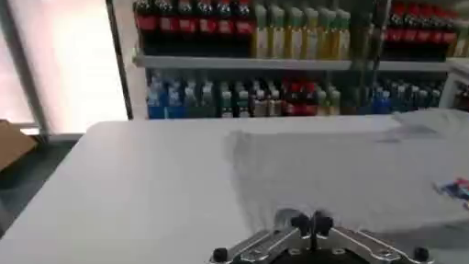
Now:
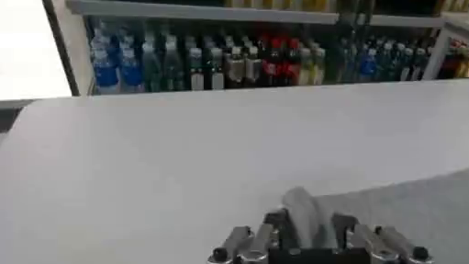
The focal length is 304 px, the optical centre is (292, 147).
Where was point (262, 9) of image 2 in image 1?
[282, 59]
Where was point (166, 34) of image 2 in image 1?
[205, 80]
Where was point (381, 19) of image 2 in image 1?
[390, 65]
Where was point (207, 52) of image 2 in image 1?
[237, 94]
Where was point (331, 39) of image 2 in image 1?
[348, 83]
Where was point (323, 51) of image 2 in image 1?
[338, 93]
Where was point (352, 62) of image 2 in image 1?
[365, 103]
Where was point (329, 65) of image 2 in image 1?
[343, 106]
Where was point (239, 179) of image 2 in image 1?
[205, 168]
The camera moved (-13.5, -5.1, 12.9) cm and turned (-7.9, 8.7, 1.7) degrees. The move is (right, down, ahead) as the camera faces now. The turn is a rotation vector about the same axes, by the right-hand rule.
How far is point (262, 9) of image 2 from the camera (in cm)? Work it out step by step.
Match in image 1: (282, 59)
Lens distortion: small
Corrected for the turn = (282, 59) rotated by (7.9, -8.7, -1.7) degrees = (230, 10)
Shift in x = 230 - 262 = -32 px
Pixels from centre = 230 - 292 = -62 px
Depth = (focal length * move right - pixels from centre * move ahead) / shift = (304 * (-13.5) - (-62) * 12.9) / (-32) = (-4104 - (-799.8)) / (-32) = -3304.2 / (-32) = 103.3 cm
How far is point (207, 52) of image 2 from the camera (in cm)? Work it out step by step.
Match in image 1: (237, 94)
Lens distortion: small
Corrected for the turn = (237, 94) rotated by (7.9, -8.7, -1.7) degrees = (182, 49)
Shift in x = 182 - 207 = -25 px
Pixels from centre = 182 - 292 = -110 px
Depth = (focal length * move right - pixels from centre * move ahead) / shift = (304 * (-13.5) - (-110) * 12.9) / (-25) = (-4104 - (-1419)) / (-25) = -2685 / (-25) = 107.4 cm
